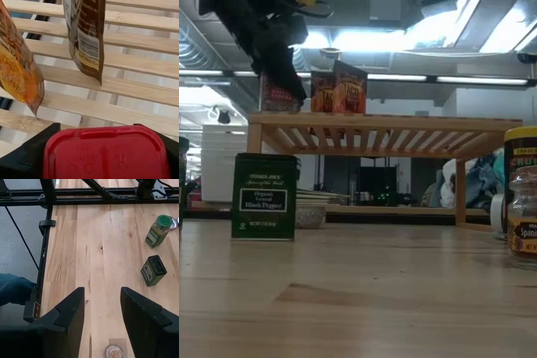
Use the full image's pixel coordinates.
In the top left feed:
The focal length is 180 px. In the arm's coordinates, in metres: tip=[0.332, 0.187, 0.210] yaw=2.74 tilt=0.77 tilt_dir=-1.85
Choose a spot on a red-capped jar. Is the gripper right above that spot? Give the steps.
Red-capped jar: pixel (106, 163)
Going straight down, the gripper lands at: (95, 147)
Error right in the image ≈ 0.006 m
Error up in the image ≈ -0.019 m
Image right, in the arm's axes = (cos(yaw), sin(yaw)) = (cos(2.74), sin(2.74)) = (-0.920, 0.391)
Image up, in the arm's axes = (-sin(yaw), cos(yaw)) = (-0.391, -0.920)
Move = error right × image right + error up × image up = 0.006 × (-0.920, 0.391) + (-0.019) × (-0.391, -0.920) = (0.002, 0.020) m
New position = tip + move = (0.332, 0.187) + (0.002, 0.020) = (0.334, 0.207) m
Length of the move = √(0.002² + 0.020²) = 0.02010 m
Lined up (within 0.02 m)? 0.02010 ≥ 0.02, so no
